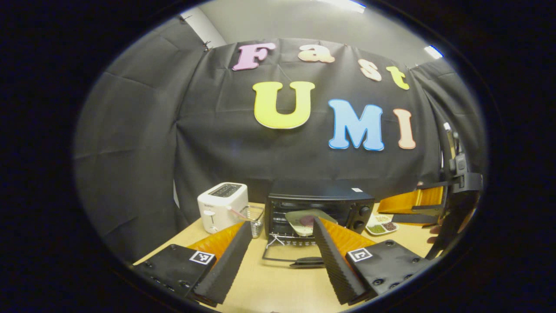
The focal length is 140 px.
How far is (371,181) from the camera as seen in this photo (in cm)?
67.5

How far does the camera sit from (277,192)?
16.27 inches

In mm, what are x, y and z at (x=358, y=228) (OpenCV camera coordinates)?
(271, 264, 359)

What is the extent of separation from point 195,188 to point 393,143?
1299 mm

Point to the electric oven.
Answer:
[319, 206]

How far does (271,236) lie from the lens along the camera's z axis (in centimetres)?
41.3

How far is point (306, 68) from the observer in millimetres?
691

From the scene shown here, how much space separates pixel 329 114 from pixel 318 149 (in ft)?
0.77

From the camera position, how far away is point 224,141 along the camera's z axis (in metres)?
0.72

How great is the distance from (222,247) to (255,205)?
661 mm

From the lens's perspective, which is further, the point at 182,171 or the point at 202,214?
the point at 182,171

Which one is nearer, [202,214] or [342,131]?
[202,214]

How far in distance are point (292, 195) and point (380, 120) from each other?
76.2 centimetres

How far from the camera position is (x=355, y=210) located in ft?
1.21

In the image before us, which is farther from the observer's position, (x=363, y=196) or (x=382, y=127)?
(x=382, y=127)

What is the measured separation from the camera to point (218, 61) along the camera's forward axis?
733 mm

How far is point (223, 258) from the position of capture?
66mm

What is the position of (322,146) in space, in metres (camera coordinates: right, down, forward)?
(0.229, -0.077, 0.697)

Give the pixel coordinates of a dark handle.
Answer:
(307, 260)
